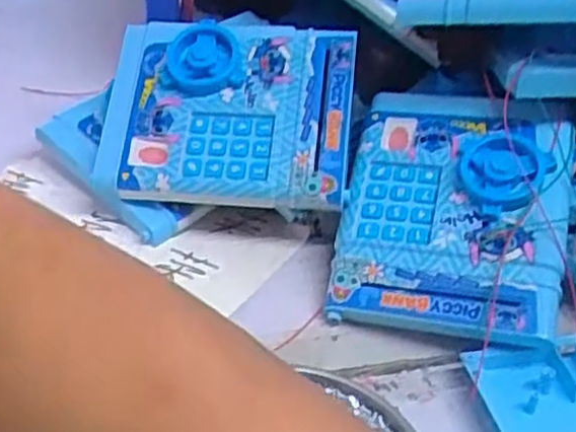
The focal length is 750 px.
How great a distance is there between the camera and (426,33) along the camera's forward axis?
45.6cm

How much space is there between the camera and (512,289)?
41.7 cm

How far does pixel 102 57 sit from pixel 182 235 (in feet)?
1.223

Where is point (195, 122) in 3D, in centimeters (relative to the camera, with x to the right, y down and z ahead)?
(-5.9, -6.0, 47.8)

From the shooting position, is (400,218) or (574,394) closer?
(574,394)

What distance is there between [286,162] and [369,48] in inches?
8.26

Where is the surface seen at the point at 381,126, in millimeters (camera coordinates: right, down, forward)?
(61, -58, 487)

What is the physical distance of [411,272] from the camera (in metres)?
0.437

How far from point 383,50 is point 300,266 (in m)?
0.245

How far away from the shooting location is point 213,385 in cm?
22.1

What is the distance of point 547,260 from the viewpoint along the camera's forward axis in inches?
16.64

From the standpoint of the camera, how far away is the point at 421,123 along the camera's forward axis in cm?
48.5

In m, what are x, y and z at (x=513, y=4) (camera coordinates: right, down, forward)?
(0.131, -0.123, 0.437)

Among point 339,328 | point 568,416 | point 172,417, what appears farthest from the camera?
point 339,328

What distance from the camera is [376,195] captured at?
0.467 m

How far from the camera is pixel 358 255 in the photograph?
1.466 feet

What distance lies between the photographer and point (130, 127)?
488 mm

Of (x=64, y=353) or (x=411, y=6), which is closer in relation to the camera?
(x=64, y=353)

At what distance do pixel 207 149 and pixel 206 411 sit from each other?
280mm

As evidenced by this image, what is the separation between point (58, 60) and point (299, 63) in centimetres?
40.8

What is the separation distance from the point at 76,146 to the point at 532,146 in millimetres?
298

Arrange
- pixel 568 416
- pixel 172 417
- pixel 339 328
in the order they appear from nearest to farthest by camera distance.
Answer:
pixel 172 417, pixel 568 416, pixel 339 328

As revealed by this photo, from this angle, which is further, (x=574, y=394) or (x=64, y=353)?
(x=574, y=394)
